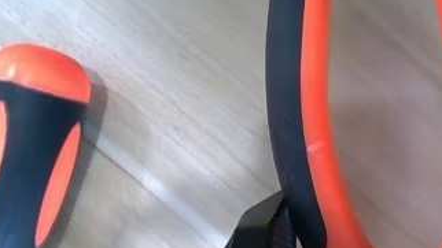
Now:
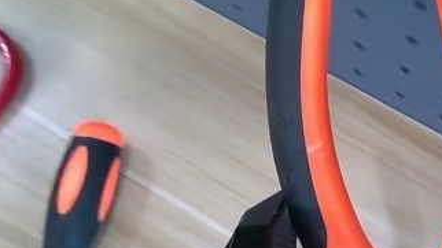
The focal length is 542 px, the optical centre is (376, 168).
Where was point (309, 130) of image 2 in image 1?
moved
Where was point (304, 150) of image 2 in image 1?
moved
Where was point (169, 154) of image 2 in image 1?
[175, 120]
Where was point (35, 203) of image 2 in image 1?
out of view
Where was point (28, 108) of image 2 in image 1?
out of view
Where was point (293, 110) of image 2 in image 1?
moved
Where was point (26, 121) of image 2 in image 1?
out of view
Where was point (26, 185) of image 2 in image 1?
out of view
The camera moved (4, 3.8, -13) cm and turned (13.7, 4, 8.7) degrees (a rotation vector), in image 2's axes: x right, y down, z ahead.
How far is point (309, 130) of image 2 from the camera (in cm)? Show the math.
Match in image 1: it moved, so can't triangulate
Estimated depth: about 11.1 cm
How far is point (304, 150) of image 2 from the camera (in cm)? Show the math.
Match in image 1: it moved, so can't triangulate
Estimated depth: about 11.1 cm
